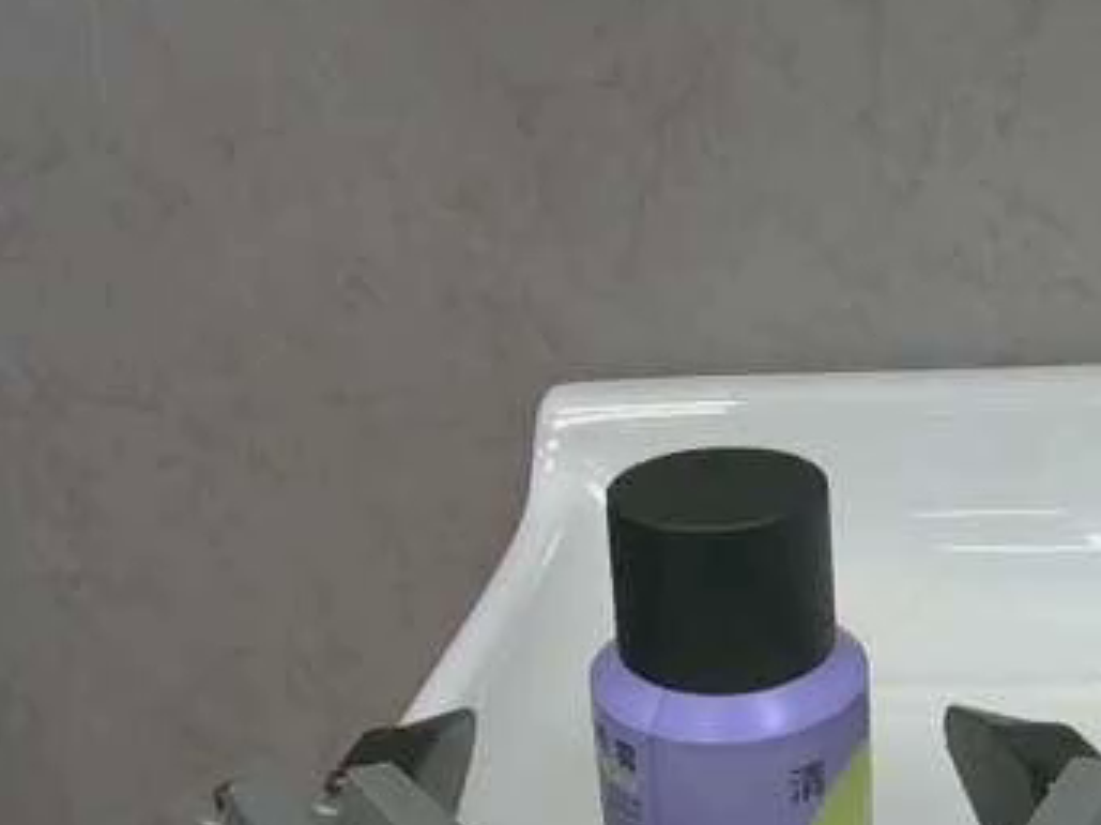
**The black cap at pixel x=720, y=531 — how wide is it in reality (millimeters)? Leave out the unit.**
31

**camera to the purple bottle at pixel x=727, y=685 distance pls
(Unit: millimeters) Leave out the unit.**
179

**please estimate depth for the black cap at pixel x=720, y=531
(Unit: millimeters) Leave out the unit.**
175

